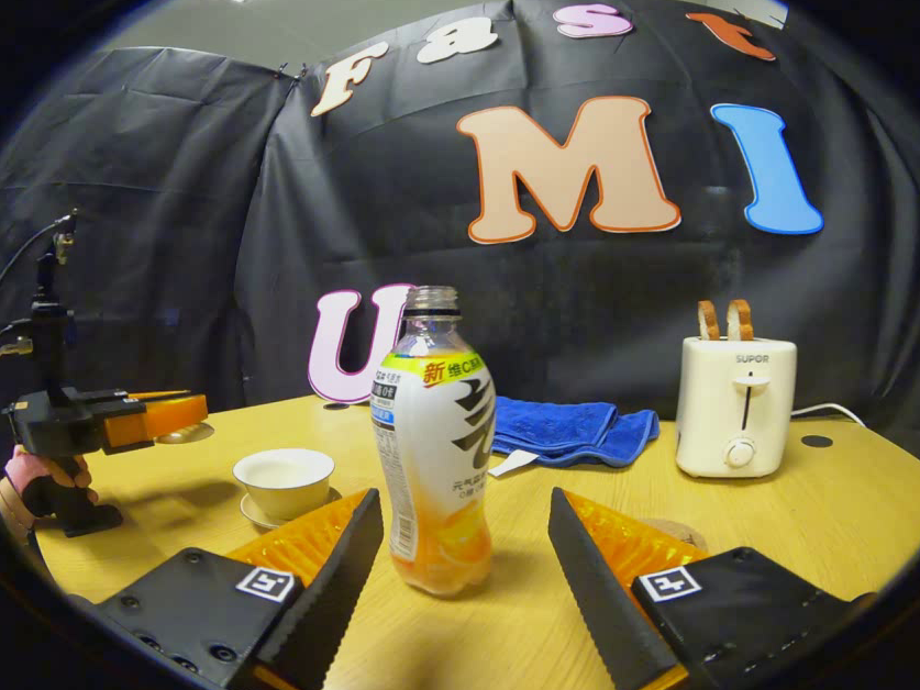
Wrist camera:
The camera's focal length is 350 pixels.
### Compared with panning left, does panning the camera right carry more or less chance of the white teacup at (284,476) blocking the middle of the view? Return JSON.
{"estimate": "less"}

### Looking at a transparency of this image from the side where it reads correctly, is the white teacup to the left or right? Return JSON.
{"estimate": "left"}

